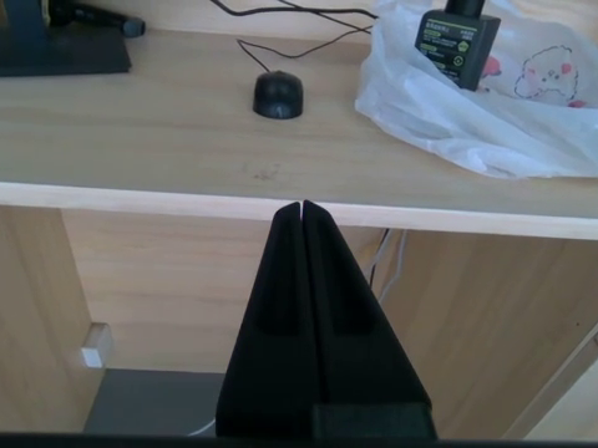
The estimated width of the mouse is 49 mm.
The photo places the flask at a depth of 370 mm.
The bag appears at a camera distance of 299 mm.
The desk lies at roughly 353 mm from the camera.
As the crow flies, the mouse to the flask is 171 mm.
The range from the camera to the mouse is 405 mm.
